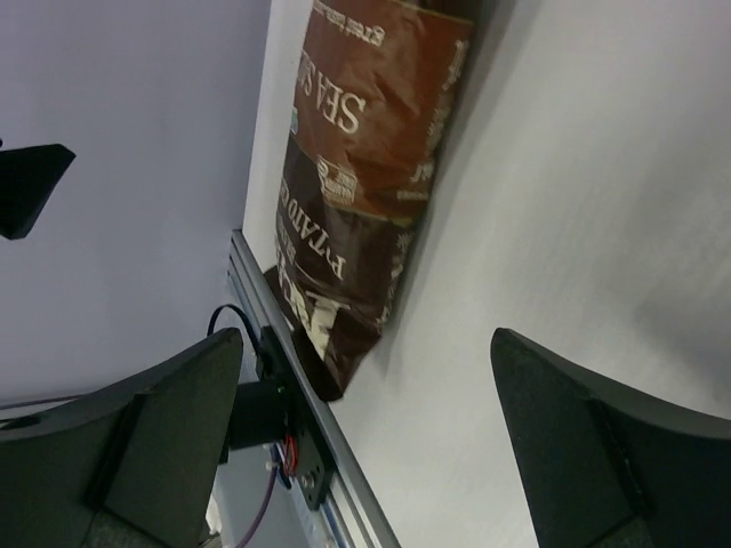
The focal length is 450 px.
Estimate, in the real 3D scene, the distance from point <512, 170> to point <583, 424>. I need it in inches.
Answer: 5.6 inches
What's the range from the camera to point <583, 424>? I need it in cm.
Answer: 8.6 centimeters
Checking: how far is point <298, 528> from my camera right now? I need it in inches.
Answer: 17.8 inches
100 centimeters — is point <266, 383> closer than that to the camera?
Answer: yes
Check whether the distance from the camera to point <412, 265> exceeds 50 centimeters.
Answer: no
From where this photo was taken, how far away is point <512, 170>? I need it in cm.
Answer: 20.2 centimeters
